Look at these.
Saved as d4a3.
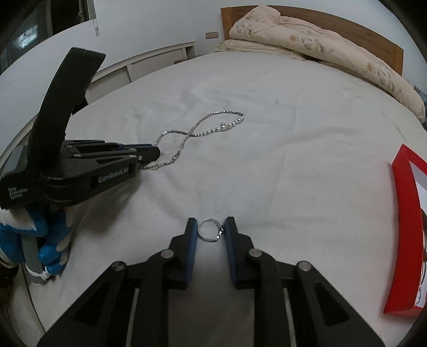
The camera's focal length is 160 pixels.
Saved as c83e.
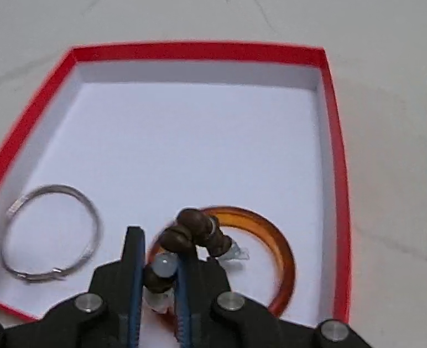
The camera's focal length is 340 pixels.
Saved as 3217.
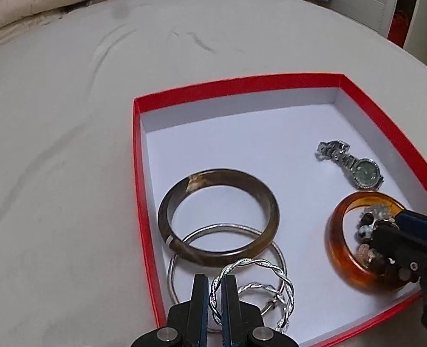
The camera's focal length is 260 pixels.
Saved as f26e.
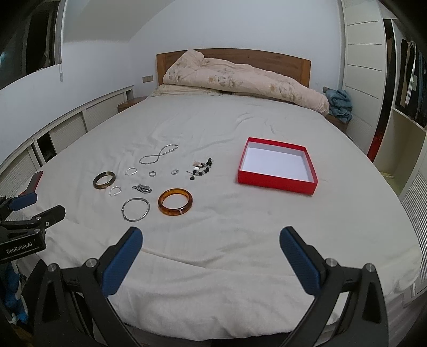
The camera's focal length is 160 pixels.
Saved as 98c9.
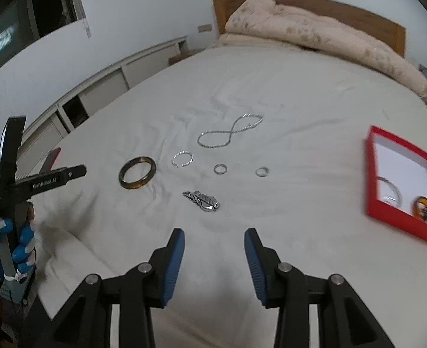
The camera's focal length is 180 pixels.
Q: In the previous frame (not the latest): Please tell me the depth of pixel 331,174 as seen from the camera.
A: ~44 cm
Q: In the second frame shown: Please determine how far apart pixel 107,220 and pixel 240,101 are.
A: ~13 cm
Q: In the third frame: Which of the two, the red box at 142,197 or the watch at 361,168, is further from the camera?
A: the watch
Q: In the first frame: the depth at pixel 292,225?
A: ~11 cm
